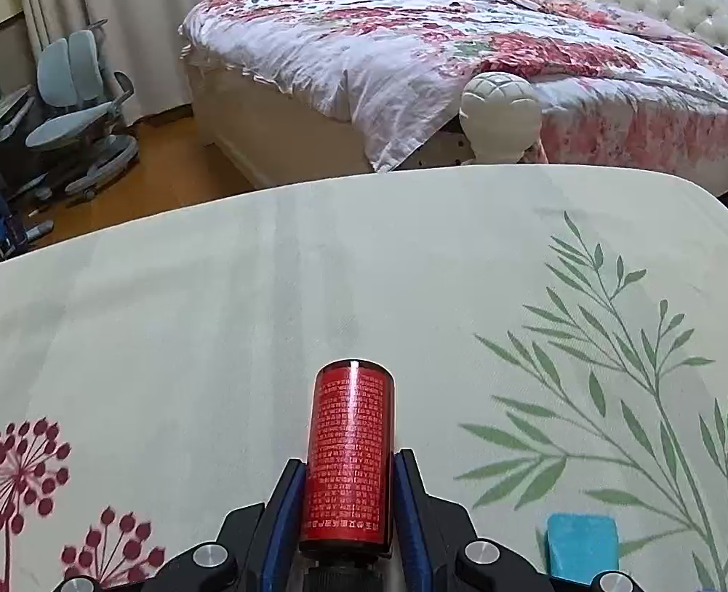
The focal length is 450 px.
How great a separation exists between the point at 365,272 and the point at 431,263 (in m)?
0.030

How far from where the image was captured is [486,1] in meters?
1.663

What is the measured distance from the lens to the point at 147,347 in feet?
0.560

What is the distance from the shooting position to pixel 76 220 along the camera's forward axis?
1.595 m

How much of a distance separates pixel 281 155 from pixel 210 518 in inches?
40.56

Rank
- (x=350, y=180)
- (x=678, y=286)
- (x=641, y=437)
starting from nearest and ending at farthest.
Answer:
1. (x=641, y=437)
2. (x=678, y=286)
3. (x=350, y=180)

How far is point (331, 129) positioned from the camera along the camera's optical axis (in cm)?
63.2

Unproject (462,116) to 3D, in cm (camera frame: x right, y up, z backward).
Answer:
(10.8, 19.8, -45.4)

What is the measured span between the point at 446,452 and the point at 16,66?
2.832 meters

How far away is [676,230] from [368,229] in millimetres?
191

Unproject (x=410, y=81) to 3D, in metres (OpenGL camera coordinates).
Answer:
(0.057, 0.261, -0.497)

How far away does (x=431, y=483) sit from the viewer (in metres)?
0.123

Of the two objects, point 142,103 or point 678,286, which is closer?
point 678,286

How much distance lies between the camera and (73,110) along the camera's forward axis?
1783mm

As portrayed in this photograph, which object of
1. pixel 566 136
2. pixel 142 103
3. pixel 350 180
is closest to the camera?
pixel 350 180

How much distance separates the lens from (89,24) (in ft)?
5.732

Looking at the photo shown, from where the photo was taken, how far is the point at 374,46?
56.9 cm

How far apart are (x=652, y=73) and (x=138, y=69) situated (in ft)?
8.094

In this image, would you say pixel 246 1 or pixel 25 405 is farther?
pixel 246 1

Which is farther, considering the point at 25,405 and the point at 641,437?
the point at 25,405

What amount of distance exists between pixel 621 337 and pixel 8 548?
9.92 inches

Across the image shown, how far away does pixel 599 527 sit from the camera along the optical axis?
103mm

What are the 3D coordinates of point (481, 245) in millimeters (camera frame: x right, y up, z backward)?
(56, 25, -208)
